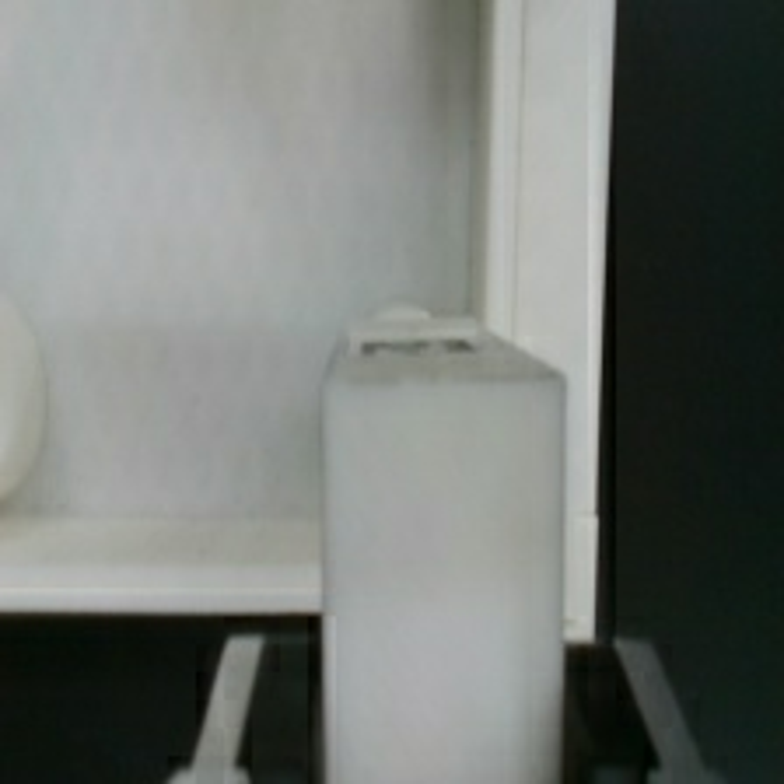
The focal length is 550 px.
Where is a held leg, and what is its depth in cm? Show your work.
Position in the image: (449, 526)
Opposite edges: (323, 546), (561, 546)
Span in the image = 561 - 323 = 238 px
Real span ~ 2.9 cm
Depth = focal length * real span / span in the image = 550 * 2.9 / 238 = 6.7 cm
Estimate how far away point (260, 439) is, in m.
0.159
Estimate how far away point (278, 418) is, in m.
0.158
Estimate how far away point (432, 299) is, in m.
0.155
